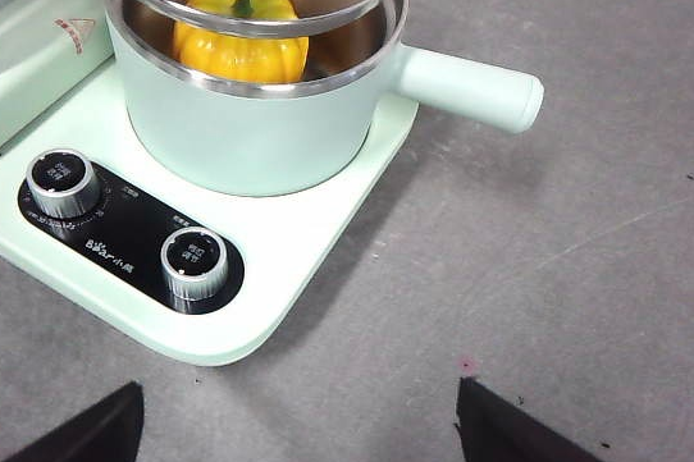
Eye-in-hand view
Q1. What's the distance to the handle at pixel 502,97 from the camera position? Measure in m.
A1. The depth is 0.308m.

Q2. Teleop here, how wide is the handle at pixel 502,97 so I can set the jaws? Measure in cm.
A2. 2.8cm, roughly.

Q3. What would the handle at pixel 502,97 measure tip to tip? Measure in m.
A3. Around 0.078m, longest side.

